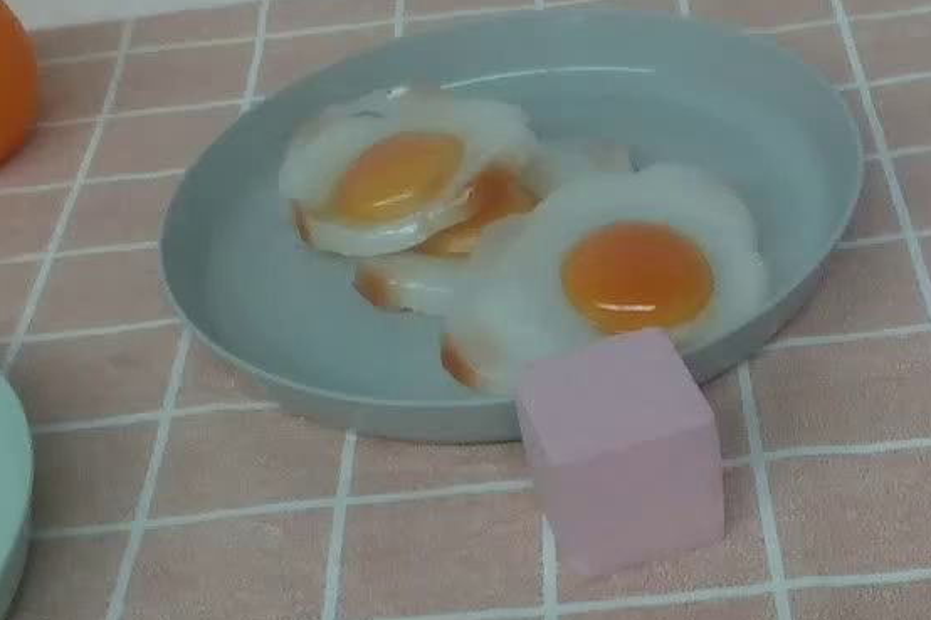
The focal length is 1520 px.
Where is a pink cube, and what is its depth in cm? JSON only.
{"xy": [615, 412], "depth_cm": 30.4}
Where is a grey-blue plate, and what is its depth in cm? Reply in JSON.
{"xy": [668, 84], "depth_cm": 45.6}
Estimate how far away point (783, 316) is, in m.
0.36
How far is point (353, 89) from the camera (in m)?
0.46
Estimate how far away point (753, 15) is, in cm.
49.4
